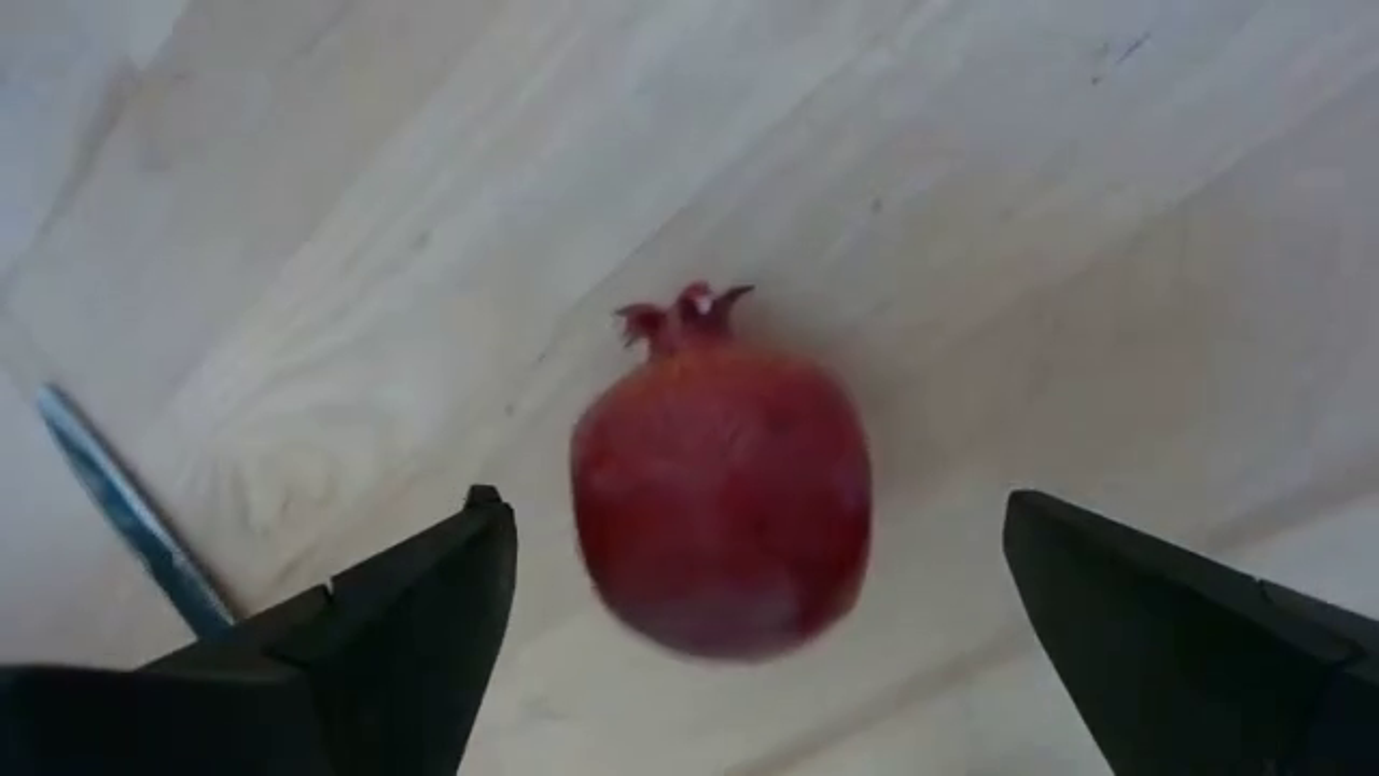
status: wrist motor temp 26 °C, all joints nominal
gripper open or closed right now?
Open, jaws apart
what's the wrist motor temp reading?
26 °C
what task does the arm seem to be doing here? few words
Reaching to grasp a fruit
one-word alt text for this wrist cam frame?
Pomegranate
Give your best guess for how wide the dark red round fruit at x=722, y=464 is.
4.2cm
